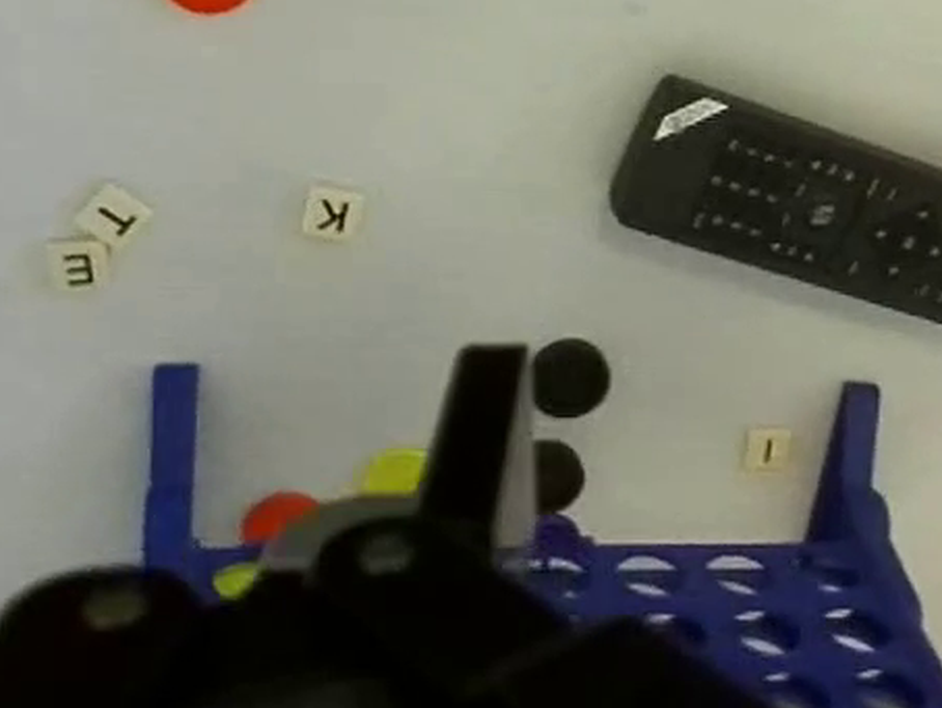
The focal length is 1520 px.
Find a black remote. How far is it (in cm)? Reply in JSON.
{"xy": [747, 185], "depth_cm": 53.6}
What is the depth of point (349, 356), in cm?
55.7
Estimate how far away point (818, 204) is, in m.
0.545
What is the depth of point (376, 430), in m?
0.574
